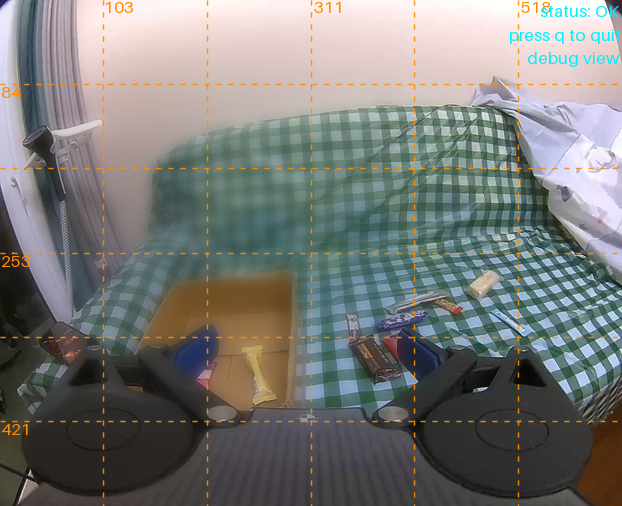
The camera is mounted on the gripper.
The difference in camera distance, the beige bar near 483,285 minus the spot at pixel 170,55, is -15 cm.
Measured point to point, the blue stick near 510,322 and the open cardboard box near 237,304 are 63 cm apart.
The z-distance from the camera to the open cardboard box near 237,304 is 66 cm.
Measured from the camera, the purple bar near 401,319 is 59 cm away.
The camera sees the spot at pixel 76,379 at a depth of 6 cm.
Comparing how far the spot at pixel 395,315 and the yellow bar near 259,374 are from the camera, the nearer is the yellow bar near 259,374.
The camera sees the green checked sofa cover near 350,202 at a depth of 83 cm.
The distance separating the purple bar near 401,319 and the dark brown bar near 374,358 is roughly 12 cm.
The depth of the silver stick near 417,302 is 65 cm.
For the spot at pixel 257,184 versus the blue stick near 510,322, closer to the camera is the blue stick near 510,322.
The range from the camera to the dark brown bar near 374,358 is 52 cm.
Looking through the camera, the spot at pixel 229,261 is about 90 cm away.
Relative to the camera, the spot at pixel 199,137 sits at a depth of 83 cm.
